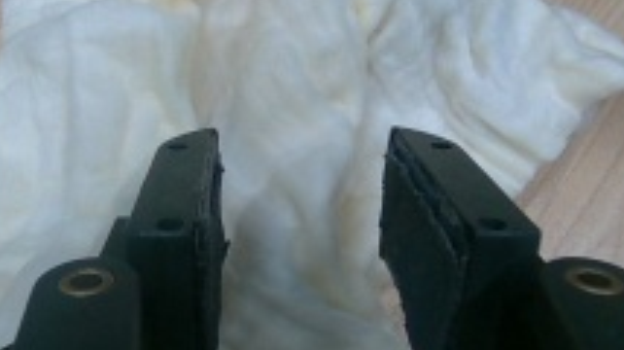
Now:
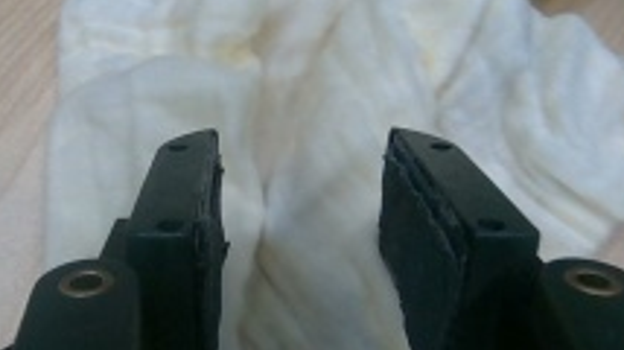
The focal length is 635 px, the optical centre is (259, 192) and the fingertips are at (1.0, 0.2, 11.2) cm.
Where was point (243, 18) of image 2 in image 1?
out of view
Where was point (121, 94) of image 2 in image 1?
[60, 36]
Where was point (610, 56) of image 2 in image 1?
[540, 4]
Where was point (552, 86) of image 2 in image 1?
[480, 30]
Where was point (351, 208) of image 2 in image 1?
[285, 144]
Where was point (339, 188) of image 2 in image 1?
[272, 124]
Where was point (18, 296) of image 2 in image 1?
out of view
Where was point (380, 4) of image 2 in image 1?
out of view
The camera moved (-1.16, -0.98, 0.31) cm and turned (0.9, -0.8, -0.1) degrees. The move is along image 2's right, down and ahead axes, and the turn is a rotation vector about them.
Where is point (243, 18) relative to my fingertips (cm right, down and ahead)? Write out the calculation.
Match in image 1: out of view, so can't triangulate
Estimated depth ≈ 14.4 cm
Right of the camera = (x − centre x) × depth / focal length = (243 − 259) × 14.4 / 635 = -0.4 cm
Down from the camera = (y − centre y) × depth / focal length = (18 − 192) × 14.4 / 635 = -3.9 cm
From the fingertips = (right, down, depth) − fingertips = (-0.4, -3.9, 14.4) − (1.0, 0.2, 11.2) = (-1.4, -4.1, 3.2) cm
Between the fingers? no
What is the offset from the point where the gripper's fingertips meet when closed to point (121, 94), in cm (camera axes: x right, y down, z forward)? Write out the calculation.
Match in image 1: (60, 36)
Lens distortion: small
With the camera's turn undone = (60, 36) rotated by (-0.9, 0.8, 0.1) degrees = (71, 47)
Shift in x = 71 − 121 = -50 px
Pixels from centre = 71 − 259 = -188 px
Depth = (focal length × move right − pixels from centre × move ahead) / shift = (635 × (-1.16) − (-188) × 0.31) / (-50) = (-736.6 − (-58.28)) / (-50) = -678.32 / (-50) = 13.6 cm
Right of the camera = (x − centre x) × depth / focal length = (121 − 259) × 13.6 / 635 = -3.0 cm
Down from the camera = (y − centre y) × depth / focal length = (94 − 192) × 13.6 / 635 = -2.1 cm
From the fingertips = (right, down, depth) − fingertips = (-3.0, -2.1, 13.6) − (1.0, 0.2, 11.2) = (-4.0, -2.3, 2.4) cm
Between the fingers? no
